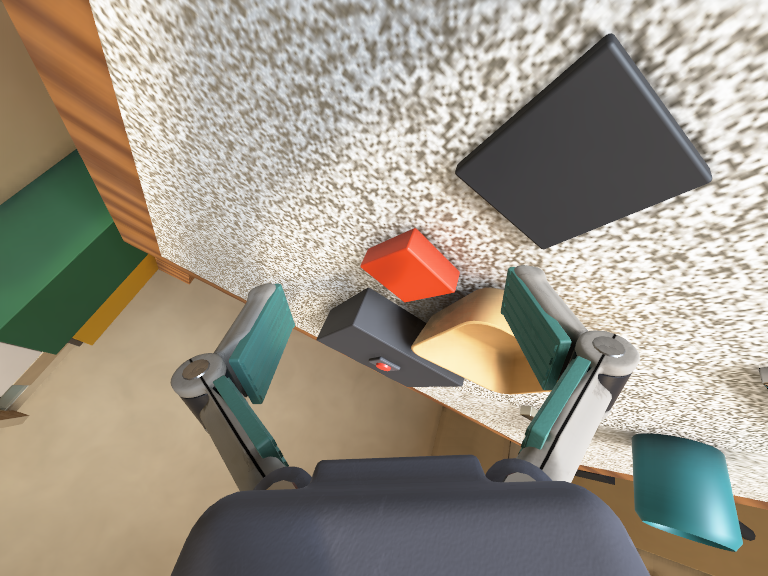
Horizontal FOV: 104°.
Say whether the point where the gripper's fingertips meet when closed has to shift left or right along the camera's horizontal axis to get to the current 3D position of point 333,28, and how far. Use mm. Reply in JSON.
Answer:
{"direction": "left", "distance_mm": 27}

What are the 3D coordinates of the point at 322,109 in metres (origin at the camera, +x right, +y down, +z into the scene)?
(-0.035, -0.102, 0.173)

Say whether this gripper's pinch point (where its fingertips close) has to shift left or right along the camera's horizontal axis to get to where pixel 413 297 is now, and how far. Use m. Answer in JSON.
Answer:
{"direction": "right", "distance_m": 0.022}

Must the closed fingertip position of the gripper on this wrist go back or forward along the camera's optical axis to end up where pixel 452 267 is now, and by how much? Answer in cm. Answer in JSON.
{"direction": "forward", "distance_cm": 11.2}

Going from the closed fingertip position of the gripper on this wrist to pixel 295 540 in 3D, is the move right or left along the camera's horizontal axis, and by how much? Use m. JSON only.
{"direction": "left", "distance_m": 0.018}

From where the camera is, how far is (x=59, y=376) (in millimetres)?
2126

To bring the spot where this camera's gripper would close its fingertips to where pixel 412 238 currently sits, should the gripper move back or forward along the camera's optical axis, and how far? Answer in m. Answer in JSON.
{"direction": "forward", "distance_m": 0.087}

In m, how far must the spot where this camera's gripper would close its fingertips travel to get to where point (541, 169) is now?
0.098

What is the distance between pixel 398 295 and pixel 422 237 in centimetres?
7.0

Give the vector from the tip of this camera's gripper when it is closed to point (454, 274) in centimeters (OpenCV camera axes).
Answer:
(5.4, -1.5, 11.3)

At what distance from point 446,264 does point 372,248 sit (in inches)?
2.57

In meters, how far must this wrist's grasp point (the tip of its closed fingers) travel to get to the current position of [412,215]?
0.102

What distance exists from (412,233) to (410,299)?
7.5 cm

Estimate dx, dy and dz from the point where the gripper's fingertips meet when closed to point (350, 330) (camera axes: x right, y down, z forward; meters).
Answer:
(-0.041, 0.042, 0.192)

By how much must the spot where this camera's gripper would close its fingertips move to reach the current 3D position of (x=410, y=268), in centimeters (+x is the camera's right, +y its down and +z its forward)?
(1.6, -1.9, 10.1)

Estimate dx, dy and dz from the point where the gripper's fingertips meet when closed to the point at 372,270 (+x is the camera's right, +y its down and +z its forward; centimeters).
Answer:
(-1.4, -1.9, 12.3)

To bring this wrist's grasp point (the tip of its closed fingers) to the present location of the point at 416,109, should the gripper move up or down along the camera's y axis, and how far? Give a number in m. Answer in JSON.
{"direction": "up", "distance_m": 0.095}

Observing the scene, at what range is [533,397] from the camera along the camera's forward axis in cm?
45.3

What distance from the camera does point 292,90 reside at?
169 mm

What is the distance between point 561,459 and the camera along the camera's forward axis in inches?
2.74
